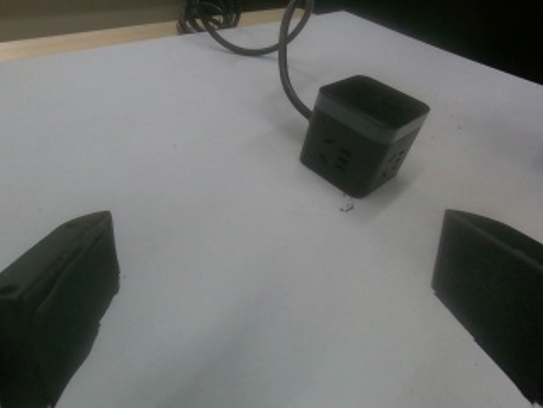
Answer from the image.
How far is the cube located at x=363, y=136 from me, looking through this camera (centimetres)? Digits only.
23.3
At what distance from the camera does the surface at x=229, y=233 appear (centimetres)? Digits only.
21.3
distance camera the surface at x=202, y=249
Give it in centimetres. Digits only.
20.0
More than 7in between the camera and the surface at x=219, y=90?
yes
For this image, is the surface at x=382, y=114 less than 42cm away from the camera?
yes
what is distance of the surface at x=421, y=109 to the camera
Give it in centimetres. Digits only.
25.0
